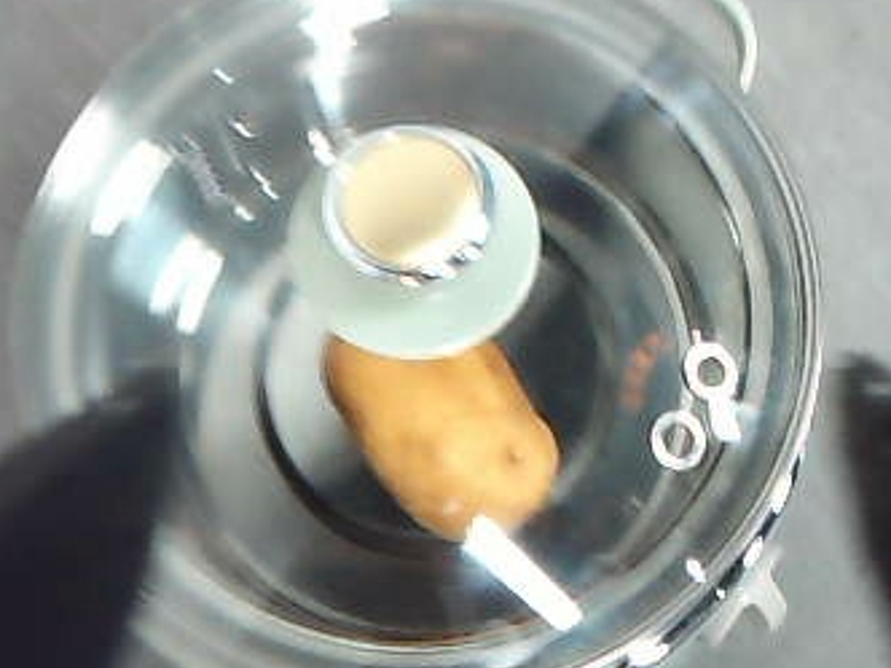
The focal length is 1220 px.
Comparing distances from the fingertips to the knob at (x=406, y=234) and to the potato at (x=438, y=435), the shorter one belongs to the knob.
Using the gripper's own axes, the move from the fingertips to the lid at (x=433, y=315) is 21mm to the left, 85mm down and 189mm forward.
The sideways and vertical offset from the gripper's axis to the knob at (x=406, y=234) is 27mm to the left and 62mm down.
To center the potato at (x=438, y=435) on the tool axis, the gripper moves 23mm to the left and 153mm down.
